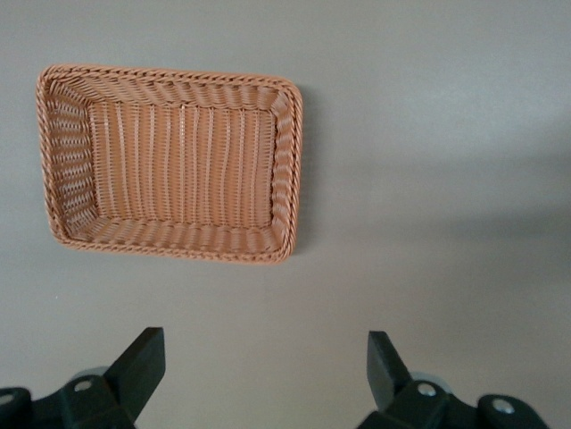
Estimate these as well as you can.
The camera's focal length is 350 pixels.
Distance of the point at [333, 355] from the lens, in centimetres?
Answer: Its depth is about 57.2 centimetres.
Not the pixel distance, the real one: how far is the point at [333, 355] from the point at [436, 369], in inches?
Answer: ~6.9 inches
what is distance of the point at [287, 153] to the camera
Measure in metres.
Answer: I'd say 0.463 metres.
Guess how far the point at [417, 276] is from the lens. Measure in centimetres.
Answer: 54.0 centimetres or so.
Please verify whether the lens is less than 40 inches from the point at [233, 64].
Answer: yes
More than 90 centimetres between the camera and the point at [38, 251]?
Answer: no
